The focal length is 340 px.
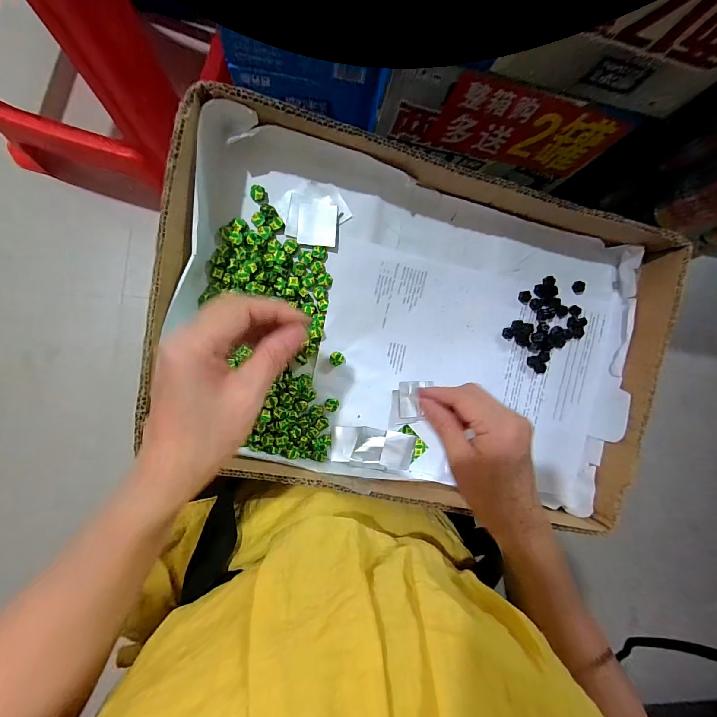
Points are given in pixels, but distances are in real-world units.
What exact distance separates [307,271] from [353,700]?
0.28 metres

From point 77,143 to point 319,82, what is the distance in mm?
477

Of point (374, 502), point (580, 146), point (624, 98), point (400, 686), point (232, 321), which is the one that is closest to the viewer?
point (400, 686)

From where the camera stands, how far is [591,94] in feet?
1.09

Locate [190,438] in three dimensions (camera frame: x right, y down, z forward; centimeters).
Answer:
(-8.7, 4.2, 17.7)

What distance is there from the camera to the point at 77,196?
0.62 m

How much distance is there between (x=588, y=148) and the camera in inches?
15.76

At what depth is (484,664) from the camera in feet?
0.48

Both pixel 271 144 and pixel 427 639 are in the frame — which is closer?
pixel 427 639

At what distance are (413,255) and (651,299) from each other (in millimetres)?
232

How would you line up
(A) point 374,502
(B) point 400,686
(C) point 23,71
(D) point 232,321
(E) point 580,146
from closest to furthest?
(B) point 400,686
(D) point 232,321
(A) point 374,502
(E) point 580,146
(C) point 23,71

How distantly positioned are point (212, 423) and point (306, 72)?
1.674 ft

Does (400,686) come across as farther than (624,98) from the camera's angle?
No

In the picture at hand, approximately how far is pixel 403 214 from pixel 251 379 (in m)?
0.22

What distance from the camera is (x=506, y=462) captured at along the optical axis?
0.748 ft

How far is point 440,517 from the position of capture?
12.86 inches

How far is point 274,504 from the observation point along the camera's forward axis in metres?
0.29

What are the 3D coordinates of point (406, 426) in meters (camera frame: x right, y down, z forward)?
(0.048, 0.068, 0.344)

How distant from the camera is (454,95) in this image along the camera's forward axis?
0.36 metres

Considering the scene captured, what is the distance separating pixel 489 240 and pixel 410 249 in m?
0.08

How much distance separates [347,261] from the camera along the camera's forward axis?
0.31 meters

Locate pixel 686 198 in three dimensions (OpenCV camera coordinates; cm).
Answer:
(44.2, -21.6, 45.8)

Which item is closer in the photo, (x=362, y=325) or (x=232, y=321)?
(x=232, y=321)
